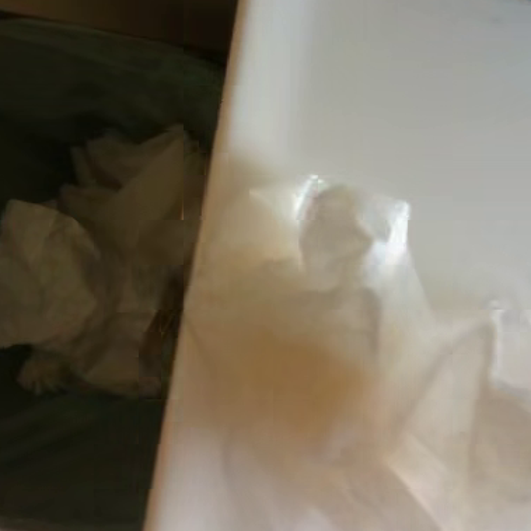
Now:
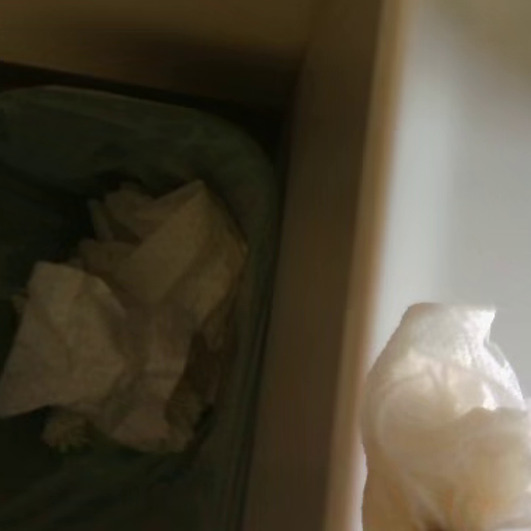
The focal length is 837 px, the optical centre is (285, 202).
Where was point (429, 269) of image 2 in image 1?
[287, 95]
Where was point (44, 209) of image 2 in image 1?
[22, 151]
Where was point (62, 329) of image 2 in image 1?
[35, 268]
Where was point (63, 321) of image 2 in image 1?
[36, 260]
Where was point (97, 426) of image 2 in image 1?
[72, 369]
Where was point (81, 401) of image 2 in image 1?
[54, 341]
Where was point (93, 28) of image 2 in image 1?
out of view
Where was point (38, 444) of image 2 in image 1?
[14, 386]
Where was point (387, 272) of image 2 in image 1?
[243, 97]
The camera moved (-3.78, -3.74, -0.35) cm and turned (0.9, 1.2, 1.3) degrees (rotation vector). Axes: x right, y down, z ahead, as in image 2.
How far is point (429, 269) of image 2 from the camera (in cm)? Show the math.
Match in image 1: (287, 95)
Lens distortion: small
Corrected for the turn = (287, 95) rotated by (-0.9, -1.2, -1.3) degrees = (267, 108)
Parallax in x = 267 − 429 = -162 px
Pixels from centre = 267 − 285 = -18 px
Depth = (focal length × move right − pixels from centre × move ahead) / parallax = (837 × (-3.78) − (-18) × (-0.35)) / (-162) = (-3163.86 − 6.3) / (-162) = -3170.16 / (-162) = 19.6 cm
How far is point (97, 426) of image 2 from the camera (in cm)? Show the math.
Match in image 1: (72, 369)
Lens distortion: small
Corrected for the turn = (72, 369) rotated by (-0.9, -1.2, -1.3) degrees = (57, 389)
Parallax in x = 57 − 97 = -40 px
Pixels from centre = 57 − 285 = -228 px
Depth = (focal length × move right − pixels from centre × move ahead) / parallax = (837 × (-3.78) − (-228) × (-0.35)) / (-40) = (-3163.86 − 79.8) / (-40) = -3243.66 / (-40) = 81.1 cm
